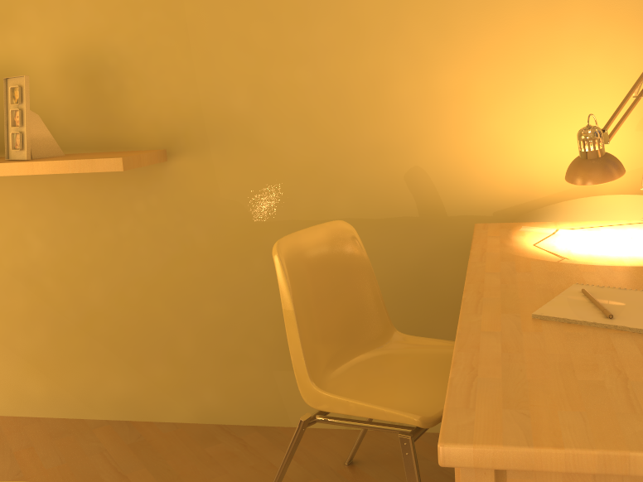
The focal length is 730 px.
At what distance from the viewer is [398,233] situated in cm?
234

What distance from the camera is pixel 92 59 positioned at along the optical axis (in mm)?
2457

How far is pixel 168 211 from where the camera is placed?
251cm

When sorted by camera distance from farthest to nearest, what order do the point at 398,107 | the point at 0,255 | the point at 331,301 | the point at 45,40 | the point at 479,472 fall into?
the point at 0,255
the point at 45,40
the point at 398,107
the point at 331,301
the point at 479,472

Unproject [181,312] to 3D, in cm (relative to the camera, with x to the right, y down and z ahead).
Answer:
(-49, 25, 257)

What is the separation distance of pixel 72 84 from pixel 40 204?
445 mm

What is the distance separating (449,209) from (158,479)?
3.99 feet

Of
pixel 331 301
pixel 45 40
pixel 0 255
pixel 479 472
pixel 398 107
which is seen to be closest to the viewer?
pixel 479 472

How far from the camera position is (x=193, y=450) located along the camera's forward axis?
2.44 meters

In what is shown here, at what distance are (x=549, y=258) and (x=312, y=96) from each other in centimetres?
98

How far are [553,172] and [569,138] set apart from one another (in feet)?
0.36

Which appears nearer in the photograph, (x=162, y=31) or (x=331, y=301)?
(x=331, y=301)

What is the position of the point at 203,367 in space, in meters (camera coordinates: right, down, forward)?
(-0.41, 0.44, 2.59)

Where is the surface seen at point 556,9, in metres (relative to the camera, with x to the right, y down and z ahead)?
(0.68, -0.67, 2.09)

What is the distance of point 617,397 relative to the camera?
0.93 m

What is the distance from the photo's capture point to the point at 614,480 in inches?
33.3

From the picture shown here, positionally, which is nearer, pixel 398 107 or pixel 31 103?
pixel 398 107

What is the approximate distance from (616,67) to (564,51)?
15 cm

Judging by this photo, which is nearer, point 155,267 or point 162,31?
point 162,31

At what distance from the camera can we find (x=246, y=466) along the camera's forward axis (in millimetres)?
2314

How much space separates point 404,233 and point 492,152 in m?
0.37

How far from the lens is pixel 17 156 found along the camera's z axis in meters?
2.37

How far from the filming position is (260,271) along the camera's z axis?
2472 mm
